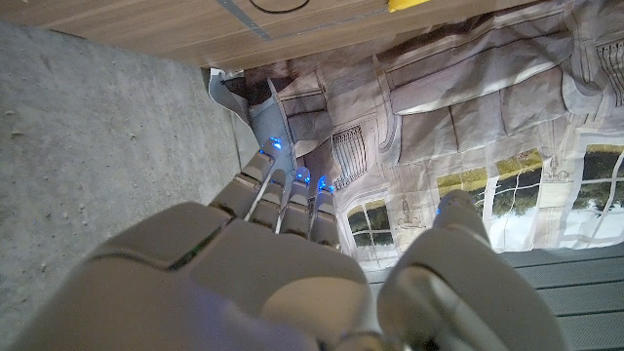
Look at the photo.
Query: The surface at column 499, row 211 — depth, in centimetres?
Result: Relative to the camera, the surface at column 499, row 211 sits at a depth of 80 centimetres.
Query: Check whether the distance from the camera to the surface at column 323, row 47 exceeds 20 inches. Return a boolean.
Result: True
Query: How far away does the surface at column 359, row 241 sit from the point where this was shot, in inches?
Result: The camera sees the surface at column 359, row 241 at a depth of 37 inches.
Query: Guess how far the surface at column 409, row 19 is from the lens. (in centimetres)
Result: The surface at column 409, row 19 sits 55 centimetres from the camera.
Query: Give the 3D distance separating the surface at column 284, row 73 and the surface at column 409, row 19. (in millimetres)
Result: The surface at column 284, row 73 and the surface at column 409, row 19 are 398 millimetres apart.
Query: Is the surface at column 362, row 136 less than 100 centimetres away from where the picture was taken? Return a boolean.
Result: True
